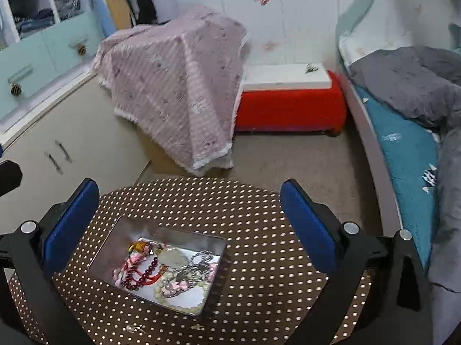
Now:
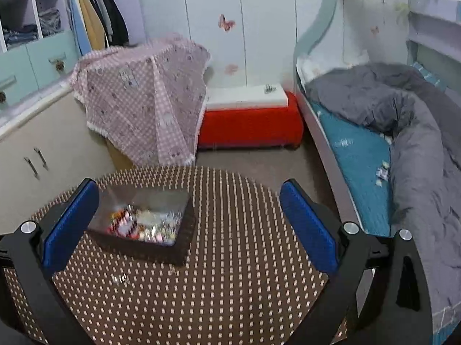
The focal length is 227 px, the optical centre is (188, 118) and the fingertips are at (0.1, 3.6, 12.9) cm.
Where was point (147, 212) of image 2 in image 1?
[171, 249]
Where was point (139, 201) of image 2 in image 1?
[160, 234]
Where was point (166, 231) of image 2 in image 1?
[192, 275]
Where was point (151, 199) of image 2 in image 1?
[176, 234]
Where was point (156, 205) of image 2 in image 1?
[181, 239]
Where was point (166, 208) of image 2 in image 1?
[193, 243]
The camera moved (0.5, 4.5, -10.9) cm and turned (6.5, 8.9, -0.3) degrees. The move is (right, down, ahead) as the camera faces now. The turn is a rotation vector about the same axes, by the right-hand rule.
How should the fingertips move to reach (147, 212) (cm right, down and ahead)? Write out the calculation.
In image 1: (171, 249)
Lens distortion: too large to triangulate
Depth by eye: about 35.0 cm
Right of the camera: about -6.7 cm
Down from the camera: about 15.8 cm
From the fingertips = (right, down, depth) - fingertips = (-6.7, 15.8, 35.0) - (0.1, 3.6, 12.9) = (-6.8, 12.2, 22.1) cm
Between the fingers? no
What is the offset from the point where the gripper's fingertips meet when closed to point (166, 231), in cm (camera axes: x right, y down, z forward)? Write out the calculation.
In image 1: (192, 275)
Lens distortion: too large to triangulate
Depth by eye: about 31.7 cm
Right of the camera: about -3.4 cm
Down from the camera: about 17.4 cm
From the fingertips = (right, down, depth) - fingertips = (-3.4, 17.4, 31.7) - (0.1, 3.6, 12.9) = (-3.5, 13.8, 18.8) cm
Between the fingers? no
